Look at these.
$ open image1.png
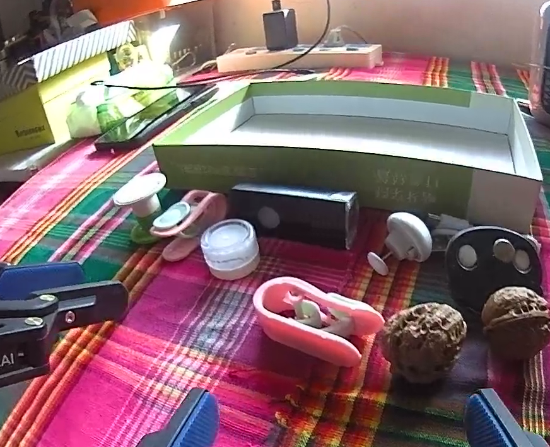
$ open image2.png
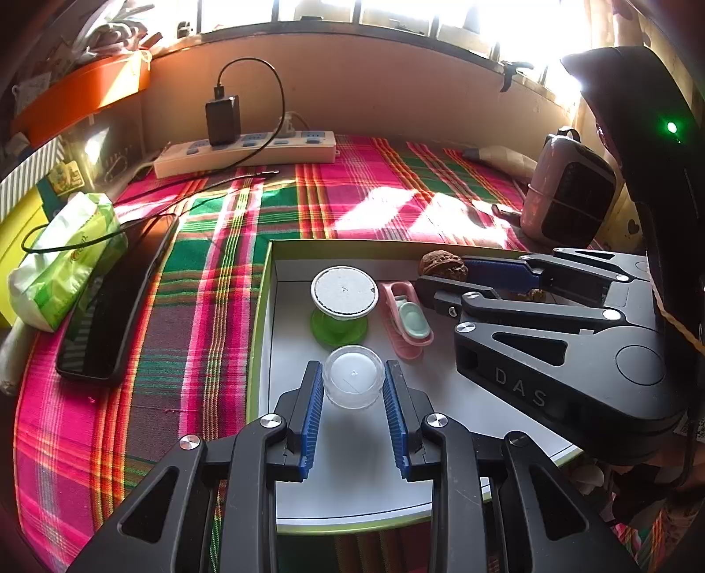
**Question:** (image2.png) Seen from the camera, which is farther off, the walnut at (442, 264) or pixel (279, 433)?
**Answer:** the walnut at (442, 264)

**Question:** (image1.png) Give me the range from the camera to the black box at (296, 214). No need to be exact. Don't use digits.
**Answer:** one hundred ninety-two millimetres

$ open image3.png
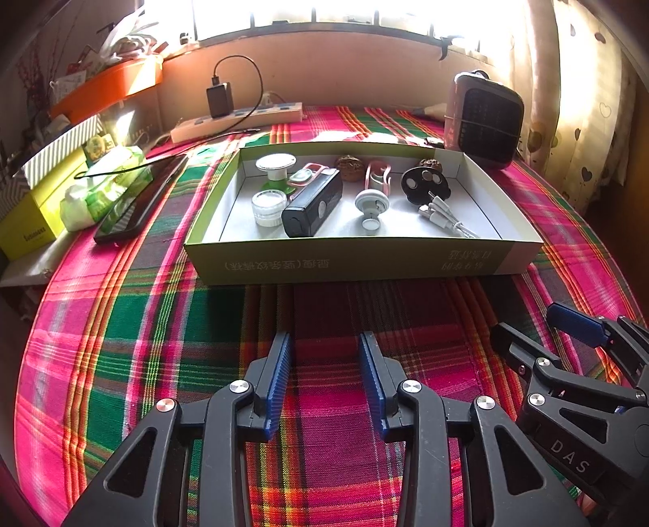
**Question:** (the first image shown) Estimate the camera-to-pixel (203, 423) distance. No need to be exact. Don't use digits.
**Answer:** ninety-five millimetres

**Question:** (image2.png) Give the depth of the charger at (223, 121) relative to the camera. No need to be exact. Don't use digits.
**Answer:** two hundred sixty-two millimetres

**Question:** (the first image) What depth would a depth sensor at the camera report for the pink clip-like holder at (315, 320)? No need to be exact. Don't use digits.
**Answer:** one hundred forty-three millimetres

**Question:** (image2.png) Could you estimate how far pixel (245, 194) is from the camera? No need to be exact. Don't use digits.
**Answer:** two hundred forty-eight millimetres

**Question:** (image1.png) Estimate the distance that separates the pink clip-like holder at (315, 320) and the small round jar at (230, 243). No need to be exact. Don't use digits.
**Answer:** sixty millimetres

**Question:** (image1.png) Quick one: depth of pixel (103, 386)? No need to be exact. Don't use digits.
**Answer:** one hundred forty-six millimetres

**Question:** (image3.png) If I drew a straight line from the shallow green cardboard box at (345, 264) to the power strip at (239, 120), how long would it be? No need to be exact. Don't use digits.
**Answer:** three hundred seventy-nine millimetres

